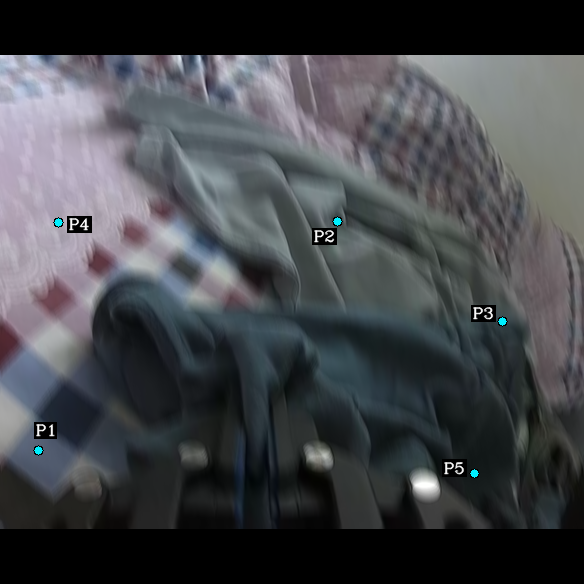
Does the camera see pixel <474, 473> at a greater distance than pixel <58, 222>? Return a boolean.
True
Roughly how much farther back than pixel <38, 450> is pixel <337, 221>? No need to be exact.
13 inches.
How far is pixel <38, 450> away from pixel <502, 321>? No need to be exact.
16 inches.
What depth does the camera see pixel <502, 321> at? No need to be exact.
13 inches.
